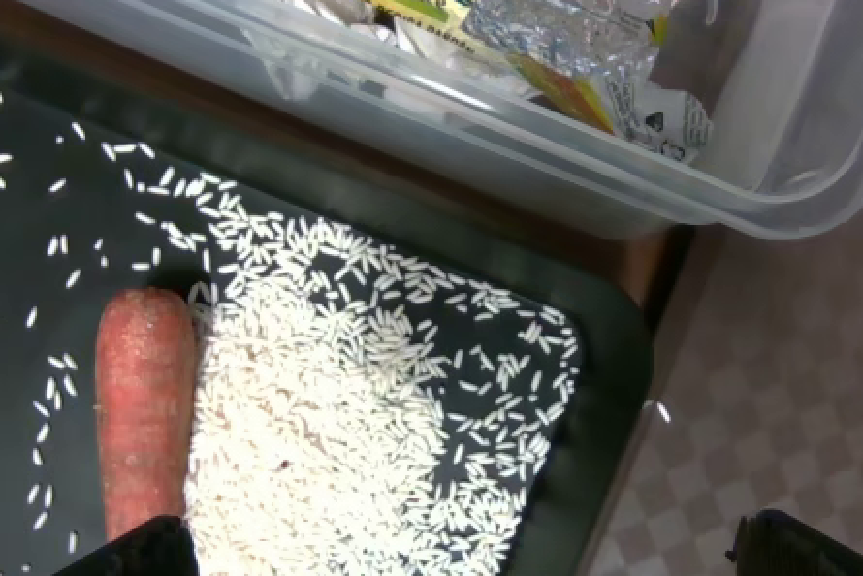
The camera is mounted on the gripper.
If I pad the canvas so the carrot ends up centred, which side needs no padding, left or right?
right
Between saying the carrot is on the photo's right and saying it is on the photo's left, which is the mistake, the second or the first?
the first
